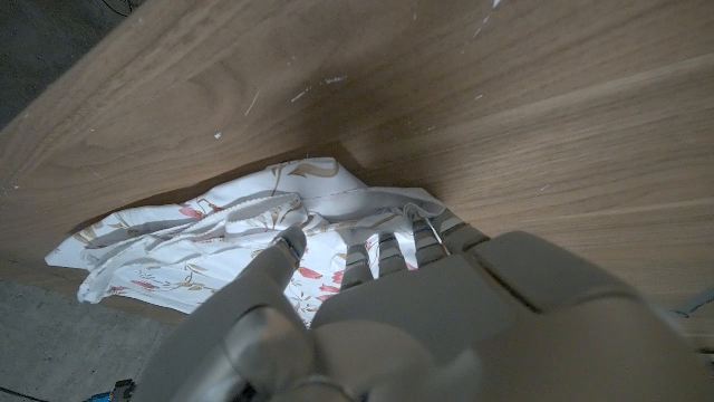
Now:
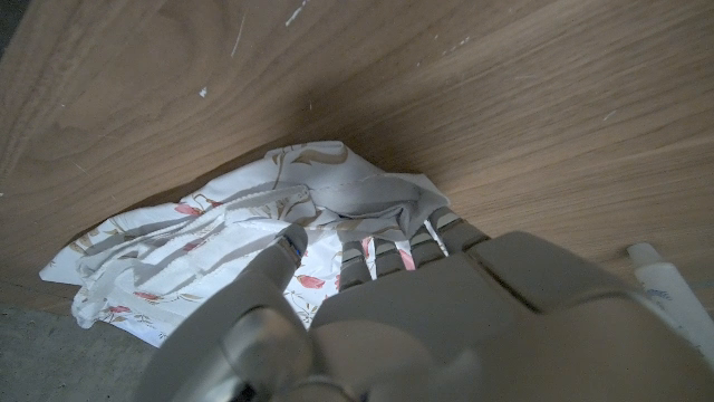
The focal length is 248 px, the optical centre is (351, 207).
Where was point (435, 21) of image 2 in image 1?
[407, 113]
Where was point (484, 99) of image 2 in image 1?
[445, 166]
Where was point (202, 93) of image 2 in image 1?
[216, 136]
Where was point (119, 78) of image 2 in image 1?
[147, 118]
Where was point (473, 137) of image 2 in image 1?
[437, 190]
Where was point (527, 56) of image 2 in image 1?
[476, 143]
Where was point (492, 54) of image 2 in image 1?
[450, 138]
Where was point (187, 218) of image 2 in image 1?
[191, 220]
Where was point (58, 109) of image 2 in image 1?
[87, 132]
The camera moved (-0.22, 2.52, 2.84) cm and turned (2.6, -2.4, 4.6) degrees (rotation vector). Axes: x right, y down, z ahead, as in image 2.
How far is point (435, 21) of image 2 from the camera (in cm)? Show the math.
Match in image 1: (407, 113)
Lens distortion: small, but non-square pixels can throw off triangulation
Estimated depth ≈ 9.3 cm
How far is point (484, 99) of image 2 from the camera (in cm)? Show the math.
Match in image 1: (445, 166)
Lens distortion: small, but non-square pixels can throw off triangulation
Estimated depth ≈ 11.3 cm
